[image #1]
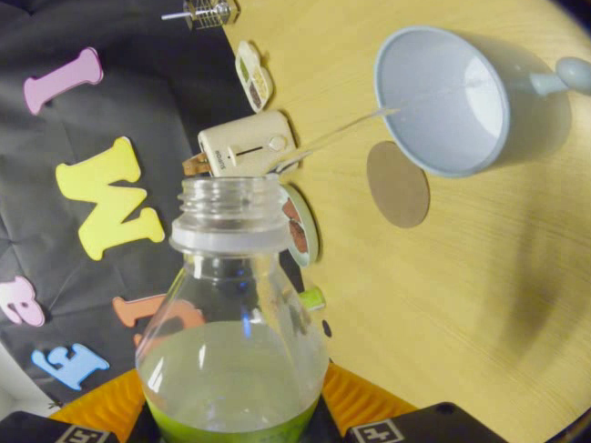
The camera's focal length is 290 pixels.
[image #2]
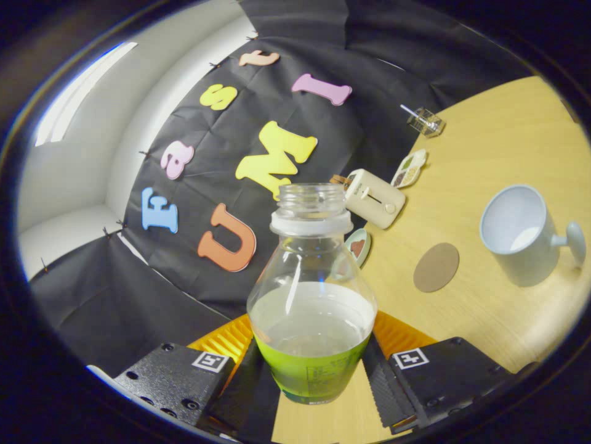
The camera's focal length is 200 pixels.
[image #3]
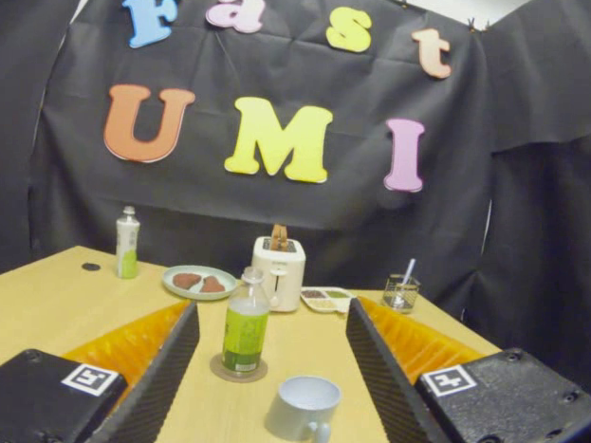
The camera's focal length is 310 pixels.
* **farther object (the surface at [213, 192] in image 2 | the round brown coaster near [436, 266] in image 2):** The surface at [213, 192] in image 2.
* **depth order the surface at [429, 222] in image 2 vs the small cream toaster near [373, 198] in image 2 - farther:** The small cream toaster near [373, 198] in image 2.
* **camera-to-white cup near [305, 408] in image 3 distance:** 27 centimetres.
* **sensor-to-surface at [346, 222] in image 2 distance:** 9 centimetres.
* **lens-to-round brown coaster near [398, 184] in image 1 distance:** 34 centimetres.
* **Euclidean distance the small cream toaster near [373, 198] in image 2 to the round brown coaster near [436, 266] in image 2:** 28 centimetres.
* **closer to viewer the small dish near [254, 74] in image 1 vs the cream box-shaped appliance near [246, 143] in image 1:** The cream box-shaped appliance.
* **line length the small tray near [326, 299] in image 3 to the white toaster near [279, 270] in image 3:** 20 centimetres.
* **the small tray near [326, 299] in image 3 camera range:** 80 centimetres.
